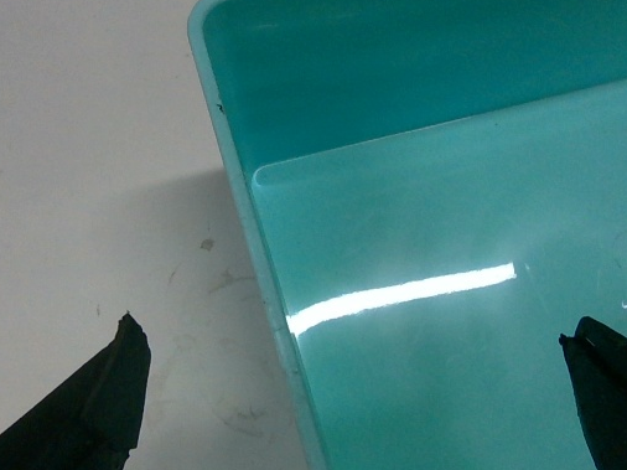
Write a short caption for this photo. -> A glossy teal plastic object with a raised rim rests on a smudged white surface between two dark gripper fingers.
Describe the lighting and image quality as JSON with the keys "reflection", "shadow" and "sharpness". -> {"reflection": "bright white streak of glare", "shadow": "soft shadow on the pale surface", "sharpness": "slightly soft and grainy"}
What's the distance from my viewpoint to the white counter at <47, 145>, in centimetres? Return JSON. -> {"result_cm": 22.8}
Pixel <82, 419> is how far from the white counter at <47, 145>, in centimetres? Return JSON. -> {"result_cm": 19.0}
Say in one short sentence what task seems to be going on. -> A gripper seems to be positioned over a teal plastic object, perhaps to pick it up or to put something in it, though the exact task isn't clear.
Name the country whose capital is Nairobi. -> Kenya
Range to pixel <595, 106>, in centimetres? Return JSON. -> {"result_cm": 24.8}
